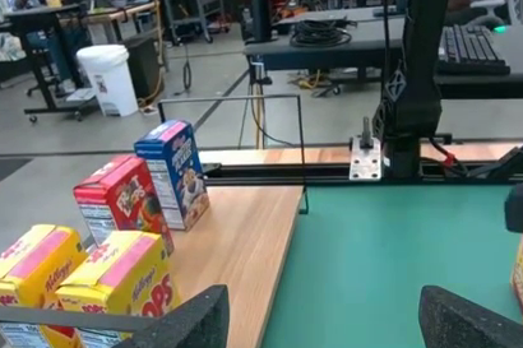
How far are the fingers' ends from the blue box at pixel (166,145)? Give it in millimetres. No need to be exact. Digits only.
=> 414
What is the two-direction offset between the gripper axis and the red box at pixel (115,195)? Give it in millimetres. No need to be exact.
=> left 179, down 49
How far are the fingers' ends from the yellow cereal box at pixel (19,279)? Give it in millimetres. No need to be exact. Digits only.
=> 258
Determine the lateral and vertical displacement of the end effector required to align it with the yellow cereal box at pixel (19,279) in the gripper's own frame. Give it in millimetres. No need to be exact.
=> left 194, down 72
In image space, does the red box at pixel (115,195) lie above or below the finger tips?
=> above
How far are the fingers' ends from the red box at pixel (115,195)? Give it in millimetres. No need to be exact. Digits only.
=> 345
